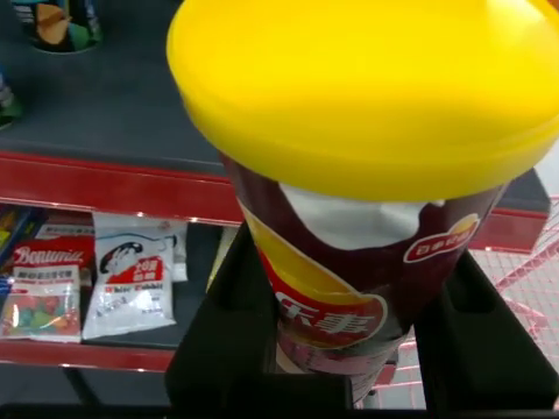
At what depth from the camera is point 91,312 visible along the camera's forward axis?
64.1 cm

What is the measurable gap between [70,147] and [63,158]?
1.0 centimetres

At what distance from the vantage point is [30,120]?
31.7 centimetres

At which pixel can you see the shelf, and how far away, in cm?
(76,180), 30.2 cm

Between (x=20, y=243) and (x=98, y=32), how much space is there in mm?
469

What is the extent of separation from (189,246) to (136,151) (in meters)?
0.463

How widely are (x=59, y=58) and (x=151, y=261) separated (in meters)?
0.372

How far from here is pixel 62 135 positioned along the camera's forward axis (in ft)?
1.009

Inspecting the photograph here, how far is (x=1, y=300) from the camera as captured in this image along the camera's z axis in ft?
2.155

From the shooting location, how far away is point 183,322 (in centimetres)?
65.2

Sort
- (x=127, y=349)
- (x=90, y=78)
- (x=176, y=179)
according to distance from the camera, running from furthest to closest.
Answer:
(x=127, y=349) > (x=90, y=78) > (x=176, y=179)

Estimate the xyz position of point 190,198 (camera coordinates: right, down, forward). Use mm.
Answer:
(-69, -9, 306)

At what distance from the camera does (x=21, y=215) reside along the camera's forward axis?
2.413 feet

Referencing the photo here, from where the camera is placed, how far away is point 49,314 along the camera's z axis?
63.8 cm

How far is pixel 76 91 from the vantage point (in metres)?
0.348

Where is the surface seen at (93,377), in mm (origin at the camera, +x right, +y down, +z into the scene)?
(-451, 411, 970)

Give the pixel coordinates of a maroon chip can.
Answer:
(333, 290)

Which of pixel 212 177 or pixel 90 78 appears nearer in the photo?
pixel 212 177
